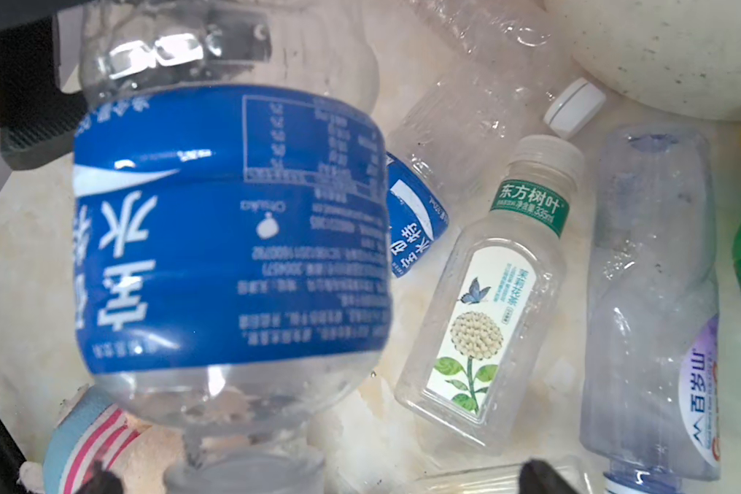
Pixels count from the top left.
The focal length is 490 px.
(1) Suppose the image is mirrored so that its top and bottom trade places. Is the square bottle seen at (486, 311) then on the right or left side?
Solution: right
(2) If the arm picks up the square bottle seen at (486, 311) and sets it down on the blue-labelled bottle seen at (231, 234), is its sideways motion in the image leftward?
Solution: yes
(3) If you stood in front of the camera facing into its lens, which hand would be on the side of the blue-labelled bottle seen at (231, 234): left or right?
Solution: right
(4) If this picture were rotated 90 degrees clockwise, which of the square bottle seen at (486, 311) or the blue-labelled bottle seen at (231, 234) would be further left?
Solution: the square bottle
